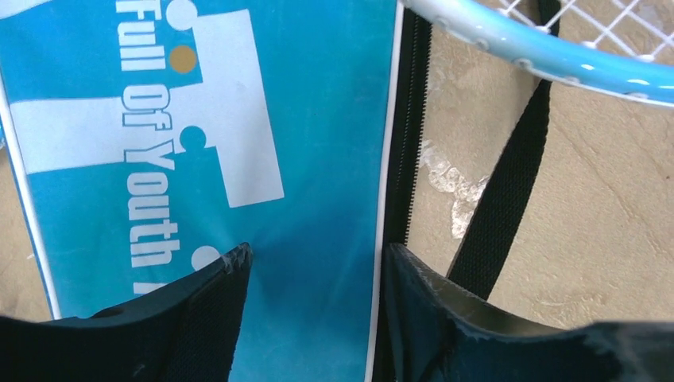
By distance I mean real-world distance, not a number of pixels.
spatial distance the point at (617, 274) to the point at (253, 177)	17.1 cm
depth reading for the point at (253, 177)	14.7 cm
the point at (617, 274) depth from viewpoint	15.6 cm
the point at (250, 300) distance from lens	14.9 cm
the point at (431, 262) depth from viewpoint	15.7 cm
the point at (187, 253) distance from viewpoint	14.6 cm
